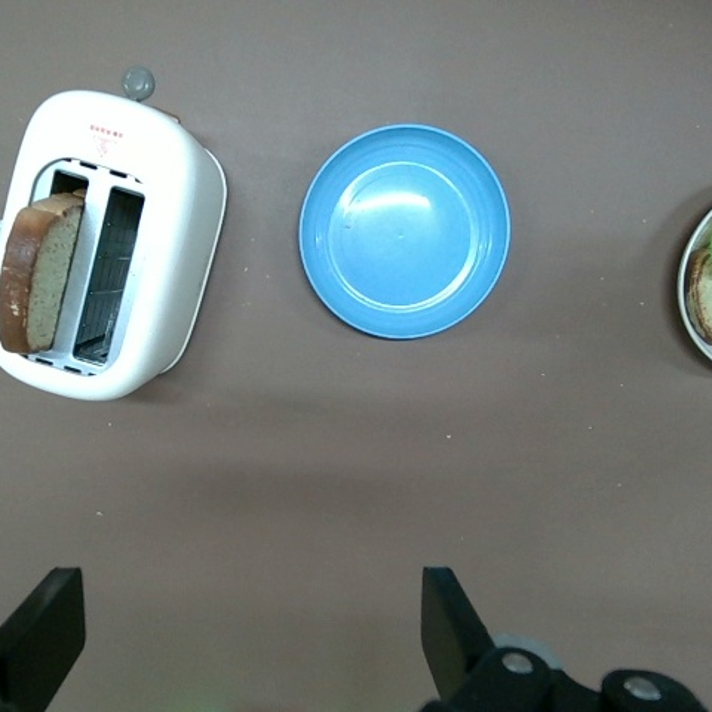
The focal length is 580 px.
<question>If you ran np.flipud on the photo, which side would the toaster at (153, 186) appear on, right or left?
A. left
B. right</question>
<answer>A</answer>
<question>After rotating the image 180 degrees, is the bread at (40, 244) on the left or right of the toaster at (153, 186)?
A. right
B. left</question>
<answer>A</answer>
